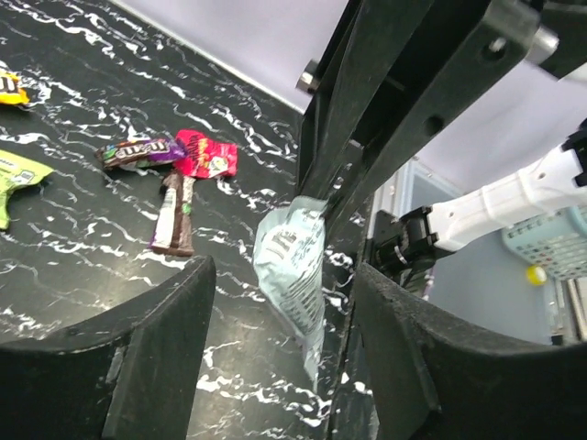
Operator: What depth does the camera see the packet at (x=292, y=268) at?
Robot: 14.4 centimeters.
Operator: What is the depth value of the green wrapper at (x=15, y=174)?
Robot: 43.3 centimeters.
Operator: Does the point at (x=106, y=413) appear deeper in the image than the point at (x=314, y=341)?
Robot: No.
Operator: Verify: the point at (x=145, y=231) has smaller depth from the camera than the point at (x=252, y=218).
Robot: Yes.
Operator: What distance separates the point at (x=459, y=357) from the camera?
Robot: 5.4 centimeters.
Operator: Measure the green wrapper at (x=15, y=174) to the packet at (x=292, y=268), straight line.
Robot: 44.7 centimeters.
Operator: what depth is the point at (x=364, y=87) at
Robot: 14.1 centimeters.
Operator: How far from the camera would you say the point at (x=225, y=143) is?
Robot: 61.4 centimeters.
